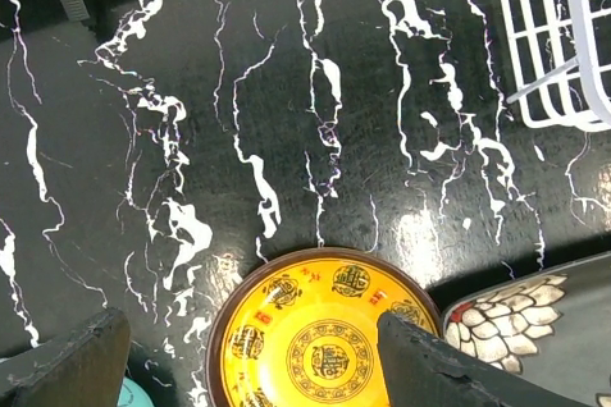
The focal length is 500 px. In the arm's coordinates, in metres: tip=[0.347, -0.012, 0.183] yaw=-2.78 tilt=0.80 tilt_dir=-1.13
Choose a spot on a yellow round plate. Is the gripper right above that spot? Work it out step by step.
Yellow round plate: at (322, 364)
Going straight down, the gripper lands at: (278, 270)
Gap right in the picture ≈ 0.028 m
Gap up in the picture ≈ -0.061 m
Picture right, in the arm's axes = (cos(yaw), sin(yaw)) = (cos(-2.78), sin(-2.78)) = (-0.935, -0.354)
Picture up, in the arm's axes = (-sin(yaw), cos(yaw)) = (0.354, -0.935)
Move = gap right · picture right + gap up · picture up = 0.028 · (-0.935, -0.354) + (-0.061) · (0.354, -0.935) = (-0.048, 0.047) m
New position = tip + move = (0.347, -0.012) + (-0.048, 0.047) = (0.299, 0.035) m
Length of the move = √((-0.048)² + 0.047²) = 0.067 m
Lined up (within 0.02 m)? 0.067 ≥ 0.02, so no
